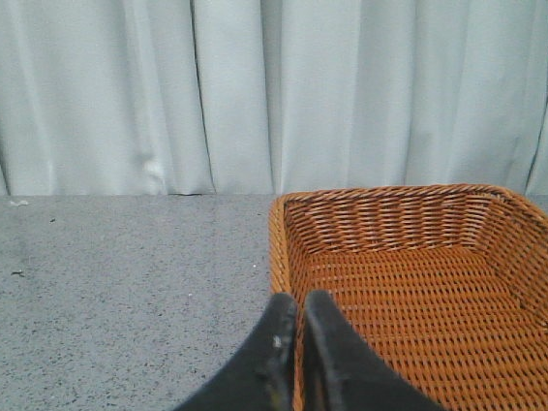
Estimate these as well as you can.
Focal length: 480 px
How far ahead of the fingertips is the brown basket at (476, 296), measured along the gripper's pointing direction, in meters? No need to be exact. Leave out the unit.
0.25

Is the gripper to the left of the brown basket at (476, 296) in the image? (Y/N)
Y

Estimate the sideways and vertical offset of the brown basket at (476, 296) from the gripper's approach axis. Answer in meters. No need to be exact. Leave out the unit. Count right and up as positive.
(0.15, -0.13)

